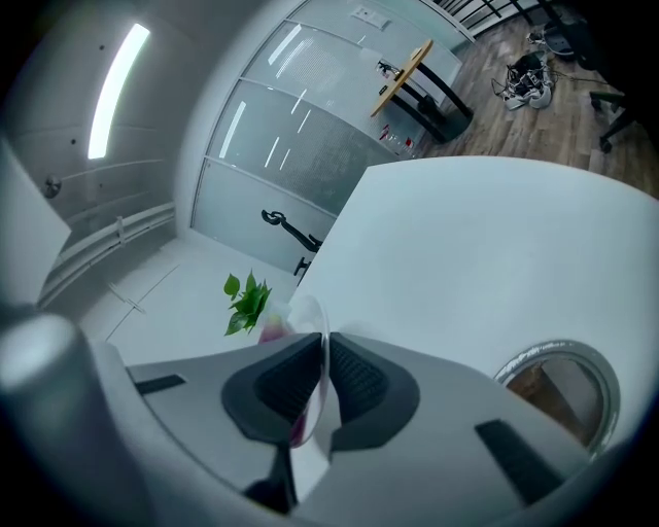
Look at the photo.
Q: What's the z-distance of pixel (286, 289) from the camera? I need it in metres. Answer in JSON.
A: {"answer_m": 2.217}
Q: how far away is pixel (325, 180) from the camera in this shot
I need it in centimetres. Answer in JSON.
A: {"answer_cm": 177.0}
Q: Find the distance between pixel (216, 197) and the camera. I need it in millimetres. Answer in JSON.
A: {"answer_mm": 1762}
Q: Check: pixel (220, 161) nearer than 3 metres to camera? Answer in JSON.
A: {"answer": true}
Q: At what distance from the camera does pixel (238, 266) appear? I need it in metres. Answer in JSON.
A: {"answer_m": 2.140}
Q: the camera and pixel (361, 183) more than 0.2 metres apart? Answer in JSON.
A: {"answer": true}
